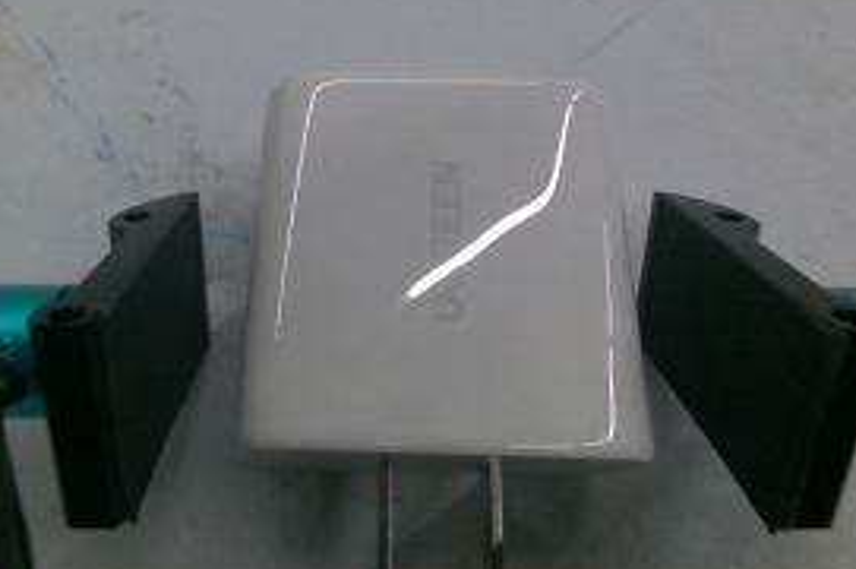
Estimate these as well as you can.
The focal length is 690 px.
[request] how wide would u say the charger block is
Answer in inches. Reply in plain English.
[reply] Probably around 1.7 inches.
[request] How far does the charger block lie from the point of view of this shot in inches? Reply in plain English.
[reply] Roughly 3.1 inches from the viewpoint.
